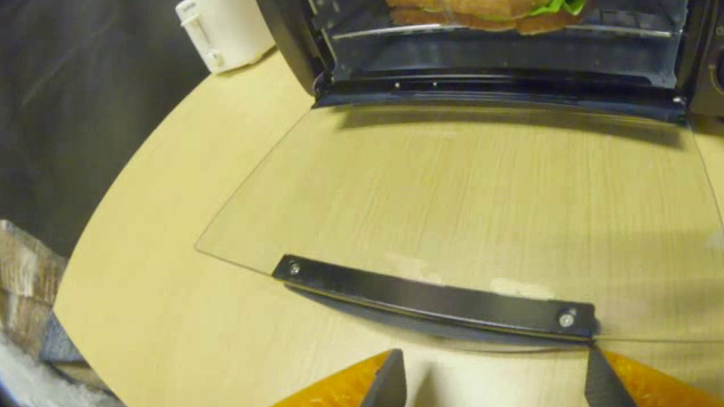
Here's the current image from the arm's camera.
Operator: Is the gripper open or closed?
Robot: The gripper is open, with a wide gap between its two fingers.
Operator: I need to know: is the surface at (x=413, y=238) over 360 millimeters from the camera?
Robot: No
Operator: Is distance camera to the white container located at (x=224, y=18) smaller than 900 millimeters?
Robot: Yes
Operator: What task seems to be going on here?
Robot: Probably heating a sandwich in a toaster oven
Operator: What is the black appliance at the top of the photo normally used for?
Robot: Toasting or baking food
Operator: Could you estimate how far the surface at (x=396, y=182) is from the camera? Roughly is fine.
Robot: Approx. 239 millimeters
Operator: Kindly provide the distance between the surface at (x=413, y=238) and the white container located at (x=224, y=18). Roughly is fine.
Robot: Approx. 439 millimeters
